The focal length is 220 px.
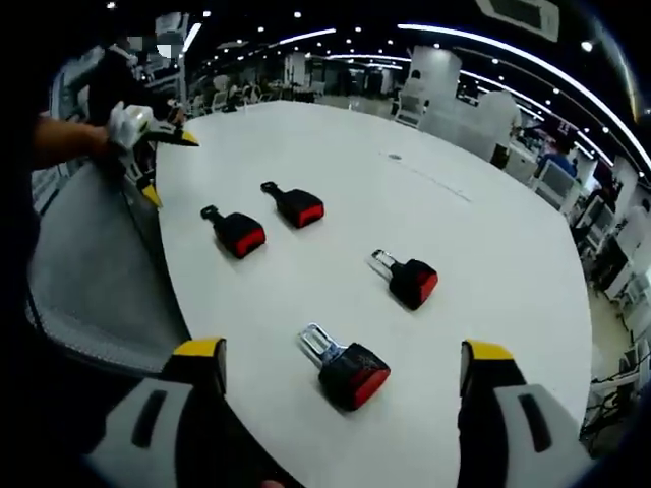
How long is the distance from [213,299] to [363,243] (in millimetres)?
212

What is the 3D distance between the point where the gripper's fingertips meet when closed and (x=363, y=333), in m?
0.092

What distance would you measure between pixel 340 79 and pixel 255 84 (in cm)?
206.7

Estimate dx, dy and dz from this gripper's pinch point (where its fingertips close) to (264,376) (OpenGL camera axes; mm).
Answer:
(-66, -56, -41)

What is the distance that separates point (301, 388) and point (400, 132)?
3.355 ft

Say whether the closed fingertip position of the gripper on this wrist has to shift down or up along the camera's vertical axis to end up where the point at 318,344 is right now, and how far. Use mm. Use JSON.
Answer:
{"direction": "down", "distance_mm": 32}

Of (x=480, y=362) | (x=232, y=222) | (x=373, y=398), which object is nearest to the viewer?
(x=480, y=362)

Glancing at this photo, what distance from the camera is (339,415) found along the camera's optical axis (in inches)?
5.81

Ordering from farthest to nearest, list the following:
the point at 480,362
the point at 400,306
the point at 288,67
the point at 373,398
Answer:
the point at 288,67, the point at 400,306, the point at 373,398, the point at 480,362

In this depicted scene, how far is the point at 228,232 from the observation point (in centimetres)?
25.5

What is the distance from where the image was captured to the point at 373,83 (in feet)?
12.472

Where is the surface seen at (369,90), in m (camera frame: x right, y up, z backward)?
(0.874, 3.647, -3.953)

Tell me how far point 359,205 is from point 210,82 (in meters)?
5.316

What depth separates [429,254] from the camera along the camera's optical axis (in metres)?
0.301

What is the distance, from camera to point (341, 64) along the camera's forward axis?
382.4 cm

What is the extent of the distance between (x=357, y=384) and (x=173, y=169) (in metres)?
0.661

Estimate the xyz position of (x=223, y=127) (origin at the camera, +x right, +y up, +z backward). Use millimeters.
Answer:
(-496, 554, -781)

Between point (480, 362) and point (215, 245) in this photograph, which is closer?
point (480, 362)

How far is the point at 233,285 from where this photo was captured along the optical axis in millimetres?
234

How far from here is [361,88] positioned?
4.009 metres

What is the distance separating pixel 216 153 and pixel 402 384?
0.695m

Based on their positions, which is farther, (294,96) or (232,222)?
(294,96)

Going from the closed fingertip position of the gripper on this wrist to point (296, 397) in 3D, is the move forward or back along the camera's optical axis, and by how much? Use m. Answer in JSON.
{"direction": "forward", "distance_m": 0.031}

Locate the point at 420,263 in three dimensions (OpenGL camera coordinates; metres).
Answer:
(0.106, -0.018, -0.244)

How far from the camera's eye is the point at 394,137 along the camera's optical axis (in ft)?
2.542

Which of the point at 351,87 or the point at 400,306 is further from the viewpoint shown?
the point at 351,87

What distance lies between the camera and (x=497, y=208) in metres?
0.464
